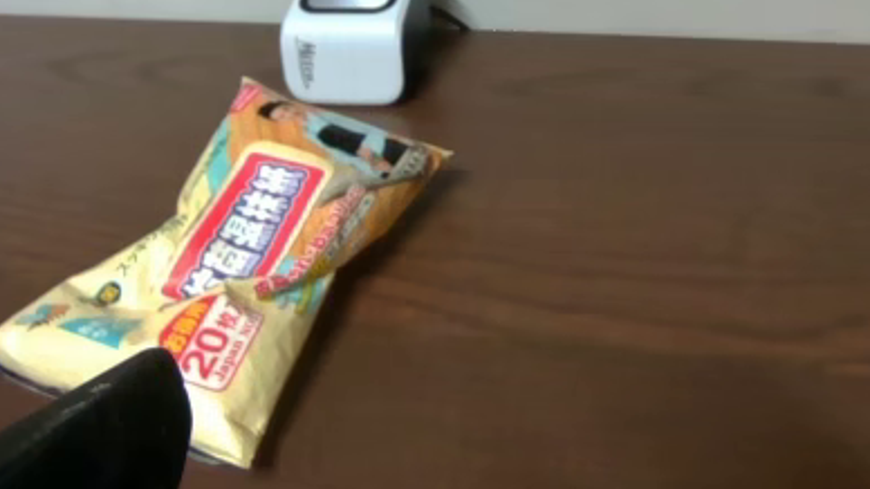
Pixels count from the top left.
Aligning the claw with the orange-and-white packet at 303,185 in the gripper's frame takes 11.5 cm left and 9.1 cm down.
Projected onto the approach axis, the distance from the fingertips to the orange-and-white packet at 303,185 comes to 23.1 cm.
